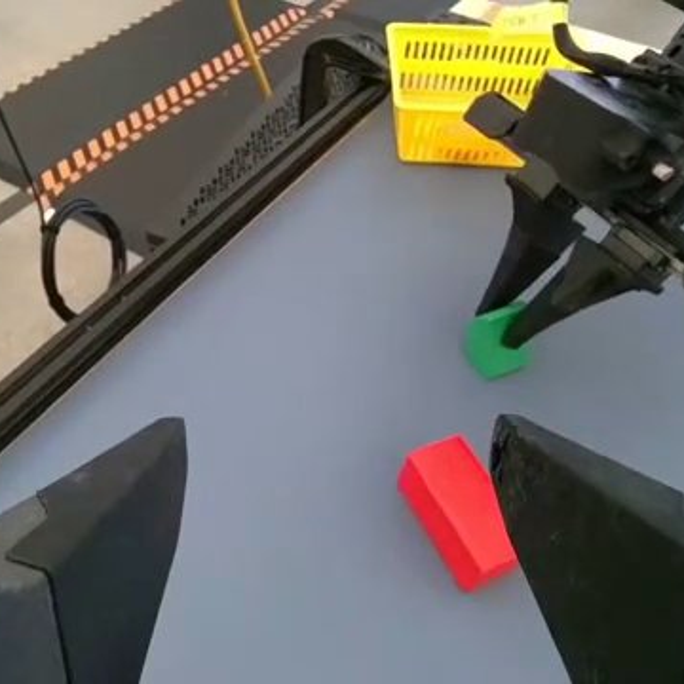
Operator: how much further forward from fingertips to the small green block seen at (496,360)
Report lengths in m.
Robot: About 0.224 meters.
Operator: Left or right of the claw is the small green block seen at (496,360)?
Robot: Right.
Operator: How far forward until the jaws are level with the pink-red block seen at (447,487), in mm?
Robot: About 140 millimeters.
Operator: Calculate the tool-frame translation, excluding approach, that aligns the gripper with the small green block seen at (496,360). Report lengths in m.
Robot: 0.110 meters to the right, then 0.068 meters down.
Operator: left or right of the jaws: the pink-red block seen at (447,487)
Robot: Right.
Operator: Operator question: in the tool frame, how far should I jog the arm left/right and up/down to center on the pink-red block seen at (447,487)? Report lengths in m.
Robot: 0.064 meters to the right, then 0.097 meters down.
